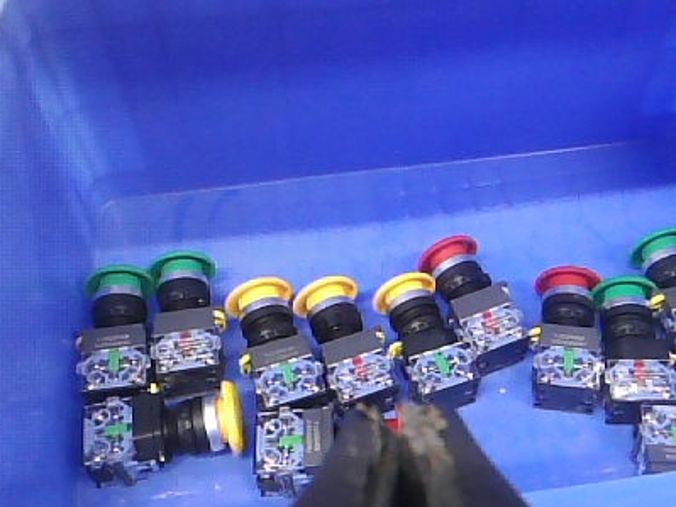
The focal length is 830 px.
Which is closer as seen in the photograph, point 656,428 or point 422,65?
point 656,428

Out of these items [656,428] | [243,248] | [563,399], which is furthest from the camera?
[243,248]

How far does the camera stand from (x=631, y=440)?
427mm

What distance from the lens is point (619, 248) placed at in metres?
0.510

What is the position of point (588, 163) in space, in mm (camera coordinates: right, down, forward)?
(170, -61, 557)

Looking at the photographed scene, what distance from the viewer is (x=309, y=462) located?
40.2cm

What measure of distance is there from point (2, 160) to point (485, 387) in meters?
0.269

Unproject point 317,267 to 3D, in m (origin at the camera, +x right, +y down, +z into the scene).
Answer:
(-0.012, 0.008, 0.514)

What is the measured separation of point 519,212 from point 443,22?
0.133 meters

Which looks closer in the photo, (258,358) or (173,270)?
(258,358)

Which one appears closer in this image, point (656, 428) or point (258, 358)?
point (656, 428)

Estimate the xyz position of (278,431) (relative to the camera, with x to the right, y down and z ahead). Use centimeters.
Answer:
(-2.9, 8.9, 41.5)

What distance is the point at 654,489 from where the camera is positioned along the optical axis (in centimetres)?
25.2

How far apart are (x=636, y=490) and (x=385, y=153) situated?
335 millimetres

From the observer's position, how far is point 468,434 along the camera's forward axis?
104 mm

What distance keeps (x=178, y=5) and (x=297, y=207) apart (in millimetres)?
149

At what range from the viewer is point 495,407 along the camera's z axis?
44.6cm

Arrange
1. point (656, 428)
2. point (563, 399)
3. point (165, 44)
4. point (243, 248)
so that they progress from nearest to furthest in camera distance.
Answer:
point (656, 428) < point (563, 399) < point (165, 44) < point (243, 248)

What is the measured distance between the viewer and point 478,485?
0.090 m

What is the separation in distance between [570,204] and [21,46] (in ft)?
1.097

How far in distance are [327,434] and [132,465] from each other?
0.316 feet

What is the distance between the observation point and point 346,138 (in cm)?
53.6

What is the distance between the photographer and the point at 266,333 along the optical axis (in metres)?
0.453
